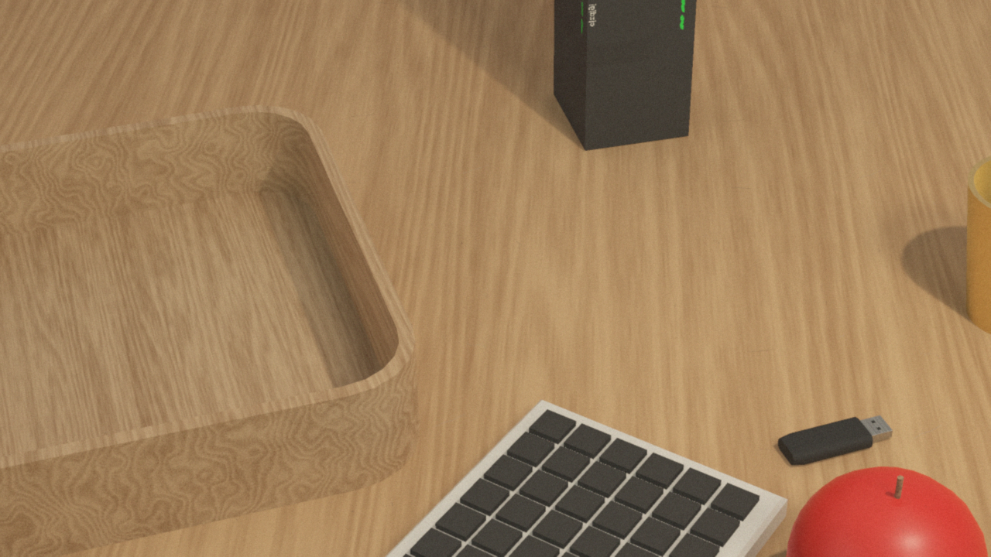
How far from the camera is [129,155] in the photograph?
0.974 metres

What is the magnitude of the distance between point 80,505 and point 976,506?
39.9cm

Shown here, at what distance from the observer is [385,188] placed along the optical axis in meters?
1.018

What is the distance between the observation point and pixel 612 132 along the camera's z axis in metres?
1.045

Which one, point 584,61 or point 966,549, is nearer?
point 966,549

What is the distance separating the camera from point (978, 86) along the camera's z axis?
43.56 inches

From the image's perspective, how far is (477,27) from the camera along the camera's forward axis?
3.871 ft

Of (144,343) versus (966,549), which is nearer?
(966,549)

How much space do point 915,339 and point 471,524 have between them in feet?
0.888

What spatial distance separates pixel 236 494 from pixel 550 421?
149mm

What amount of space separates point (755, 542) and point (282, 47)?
0.542 metres

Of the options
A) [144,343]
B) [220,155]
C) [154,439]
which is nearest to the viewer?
[154,439]

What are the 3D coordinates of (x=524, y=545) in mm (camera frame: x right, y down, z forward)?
(12, 115, 755)

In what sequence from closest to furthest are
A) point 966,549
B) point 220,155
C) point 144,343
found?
point 966,549 → point 144,343 → point 220,155

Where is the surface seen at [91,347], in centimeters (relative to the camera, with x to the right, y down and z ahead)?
(-20.5, 3.5, 89.4)

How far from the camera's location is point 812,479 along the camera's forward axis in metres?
0.811

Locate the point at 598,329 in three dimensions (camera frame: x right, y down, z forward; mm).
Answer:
(53, 27, 906)

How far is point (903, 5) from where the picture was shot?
119.8 cm

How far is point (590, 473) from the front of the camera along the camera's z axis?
792 millimetres

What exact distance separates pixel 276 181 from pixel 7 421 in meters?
0.229

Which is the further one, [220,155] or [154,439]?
[220,155]

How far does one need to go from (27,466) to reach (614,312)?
1.047ft

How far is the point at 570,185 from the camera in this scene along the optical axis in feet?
3.342
